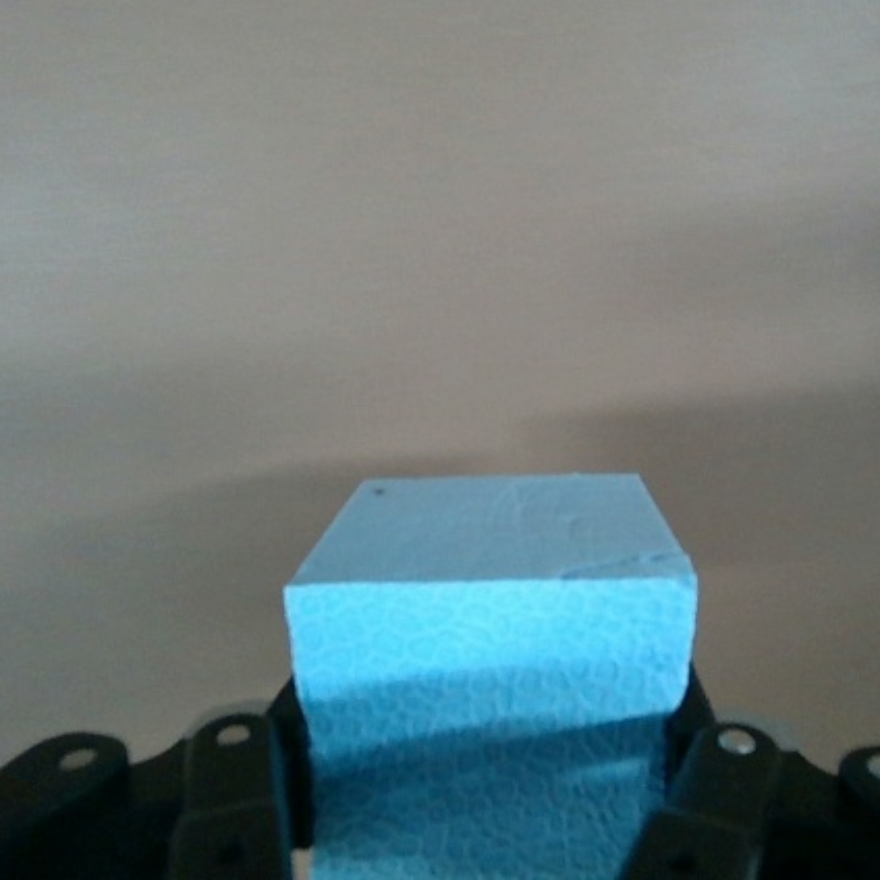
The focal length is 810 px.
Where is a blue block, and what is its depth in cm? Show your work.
Pixel: (495, 629)
Edge pixels: (295, 677), (685, 677)
Span in the image = 685 − 295 = 390 px
Real span ≈ 5.7 cm
Depth = focal length × real span / span in the image = 810 × 5.7 / 390 = 11.8 cm
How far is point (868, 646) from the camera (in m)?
0.280
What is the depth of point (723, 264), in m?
0.253
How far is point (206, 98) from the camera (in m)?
0.234
